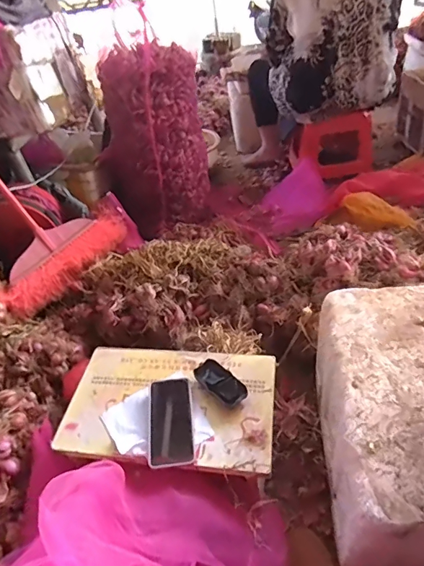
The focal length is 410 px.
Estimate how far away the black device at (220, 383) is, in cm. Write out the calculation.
Edge pixels: (198, 366), (243, 400)
Physical size ≈ 10.6 cm
Size in pixels = √((243 - 198)² + (400 - 366)²) = 56 px
Depth = focal length × physical size / size in pixels = 410 × 10.6 / 56 = 77.6 cm
